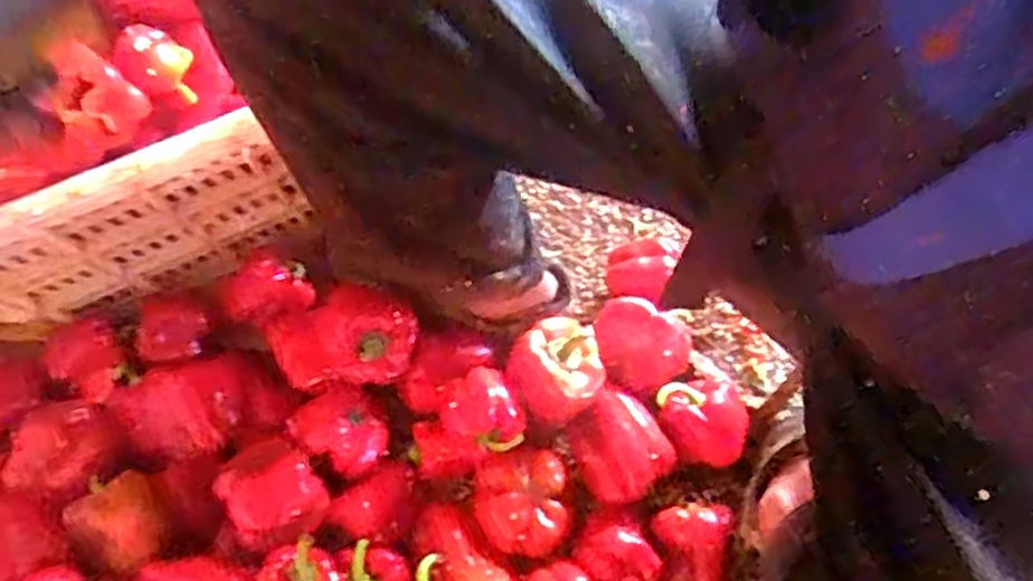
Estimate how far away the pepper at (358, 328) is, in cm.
73.2
